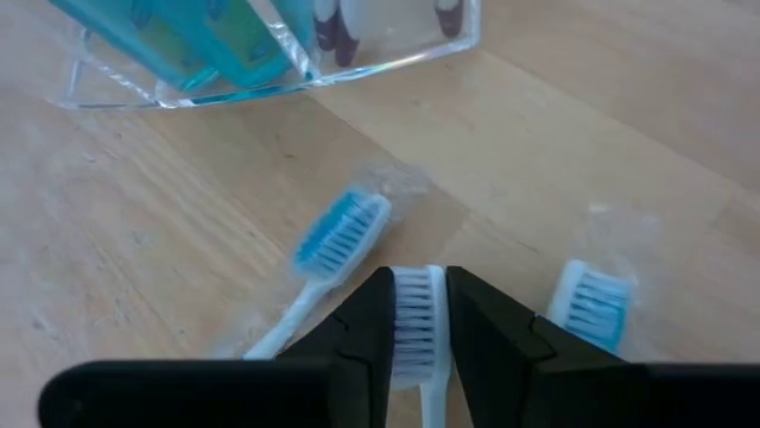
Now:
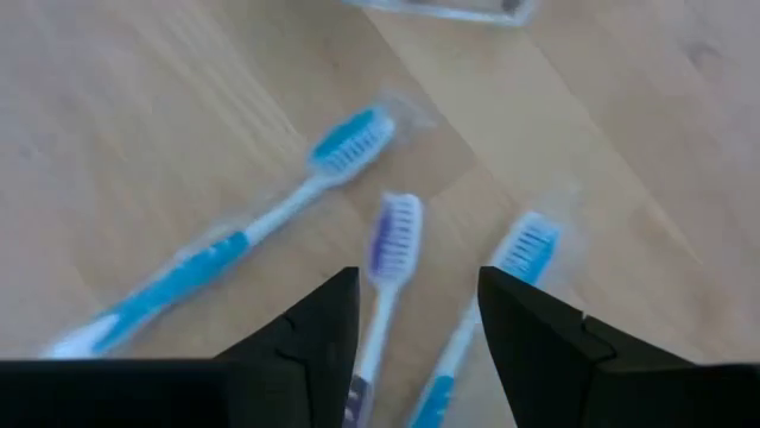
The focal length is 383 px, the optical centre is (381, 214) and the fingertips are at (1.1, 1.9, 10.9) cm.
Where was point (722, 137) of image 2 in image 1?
out of view
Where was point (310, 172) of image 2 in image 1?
[301, 282]
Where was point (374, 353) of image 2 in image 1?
out of view
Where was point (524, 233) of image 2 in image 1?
[576, 295]
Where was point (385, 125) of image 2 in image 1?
[373, 205]
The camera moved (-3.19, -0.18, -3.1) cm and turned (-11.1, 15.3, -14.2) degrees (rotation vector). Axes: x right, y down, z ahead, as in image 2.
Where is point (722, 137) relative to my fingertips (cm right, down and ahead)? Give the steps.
Match in image 1: out of view, so can't triangulate
Estimated depth ≈ 14.7 cm
Right of the camera = (x - centre x) · depth / focal length = (722 - 381) · 14.7 / 383 = 13.1 cm
Down from the camera = (y - centre y) · depth / focal length = (137 - 214) · 14.7 / 383 = -3.0 cm
From the fingertips = (right, down, depth) - fingertips = (13.1, -3.0, 14.7) - (1.1, 1.9, 10.9) = (12.0, -4.9, 3.8) cm
Between the fingers? no
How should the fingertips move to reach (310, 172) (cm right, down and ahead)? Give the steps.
Match in image 1: (301, 282)
Lens distortion: small
Corrected for the turn = (301, 282) rotated by (11.1, -15.3, 14.2) degrees = (181, 173)
Disparity in x = 181 - 310 = -129 px
Pixels from centre = 181 - 381 = -200 px
Depth = (focal length · move right - pixels from centre · move ahead) / disparity = (383 · (-3.19) - (-200) · (-3.1)) / (-129) = (-1221.77 - 620) / (-129) = -1841.77 / (-129) = 14.3 cm
Right of the camera = (x - centre x) · depth / focal length = (310 - 381) · 14.3 / 383 = -2.7 cm
Down from the camera = (y - centre y) · depth / focal length = (172 - 214) · 14.3 / 383 = -1.6 cm
From the fingertips = (right, down, depth) - fingertips = (-2.7, -1.6, 14.3) - (1.1, 1.9, 10.9) = (-3.8, -3.5, 3.4) cm
Between the fingers? no
